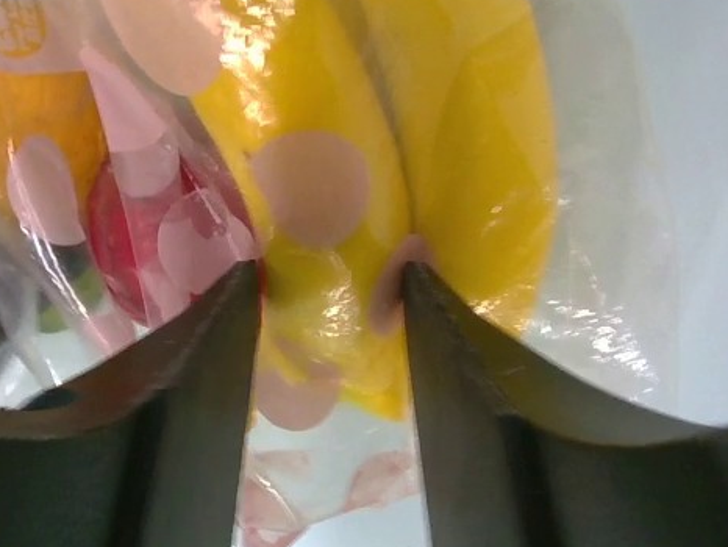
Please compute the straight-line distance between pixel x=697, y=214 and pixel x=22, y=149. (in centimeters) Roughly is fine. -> 20
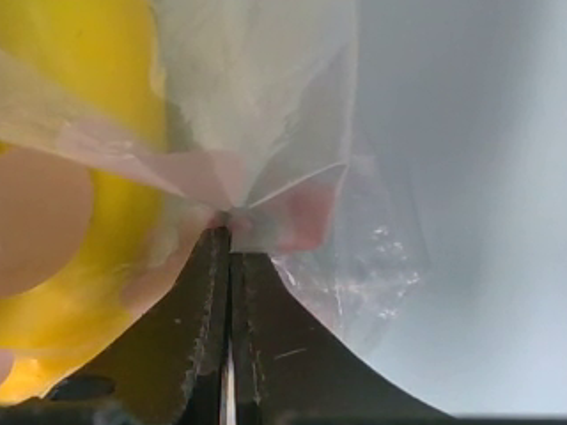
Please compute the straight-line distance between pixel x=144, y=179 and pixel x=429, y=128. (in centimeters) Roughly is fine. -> 6
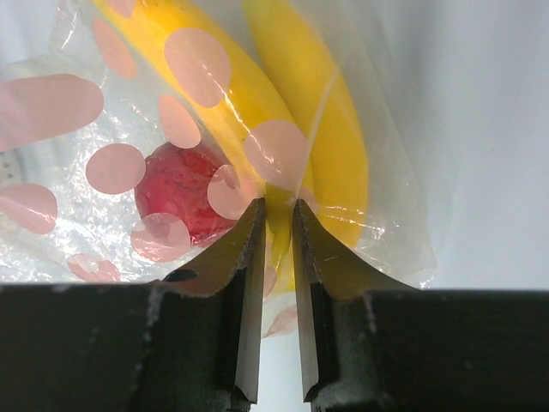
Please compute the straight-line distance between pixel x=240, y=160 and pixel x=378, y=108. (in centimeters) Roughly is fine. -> 8
